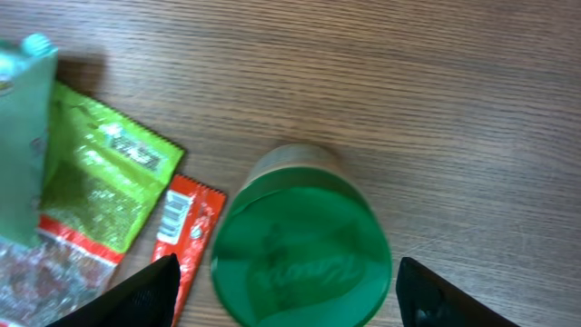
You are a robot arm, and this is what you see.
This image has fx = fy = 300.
Listing the small red packet at 194,201 and the green cap at 301,257 by position from left to right, someone accidentally reversed the order. Which ended up first, the small red packet at 194,201 or the green cap at 301,257?
=> the green cap
From the camera's view, which of the two is not the rightmost: the green cap at 301,257 or the small red packet at 194,201?
=> the small red packet
With only the camera's flash lighting them and equally reflective surfaces, which should I tell someone will look brighter, the small red packet at 194,201 or the green cap at 301,257?
=> the green cap
